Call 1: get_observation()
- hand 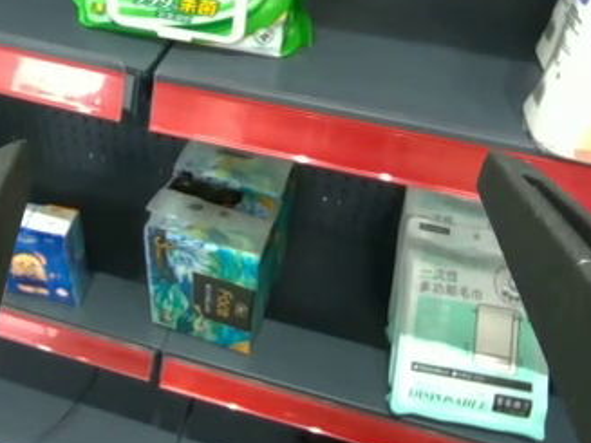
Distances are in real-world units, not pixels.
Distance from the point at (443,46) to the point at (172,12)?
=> 0.241 meters.
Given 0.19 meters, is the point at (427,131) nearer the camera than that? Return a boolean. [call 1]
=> False
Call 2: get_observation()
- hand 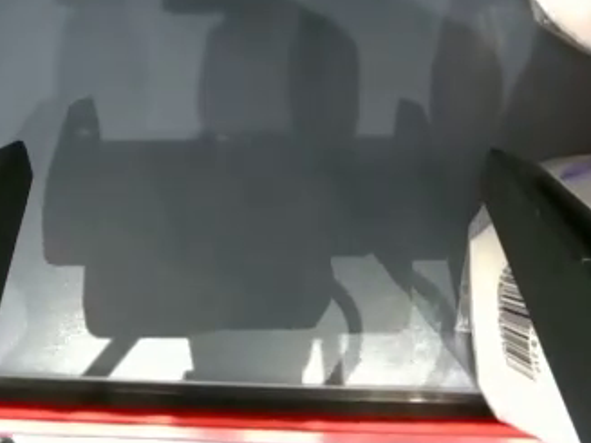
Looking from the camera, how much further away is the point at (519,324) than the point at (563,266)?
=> 0.048 meters.
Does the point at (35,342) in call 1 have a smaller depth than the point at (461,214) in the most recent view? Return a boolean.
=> False
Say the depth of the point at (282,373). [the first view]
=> 0.715 meters.
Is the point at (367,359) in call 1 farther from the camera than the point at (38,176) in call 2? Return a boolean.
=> True
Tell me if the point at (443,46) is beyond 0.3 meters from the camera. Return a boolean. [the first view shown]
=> True
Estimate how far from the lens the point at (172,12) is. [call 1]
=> 0.450 meters.
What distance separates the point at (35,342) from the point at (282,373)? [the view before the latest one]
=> 0.302 meters.
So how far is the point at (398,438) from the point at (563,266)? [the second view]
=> 0.092 meters.
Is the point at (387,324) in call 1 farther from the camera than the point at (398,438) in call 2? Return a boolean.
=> True
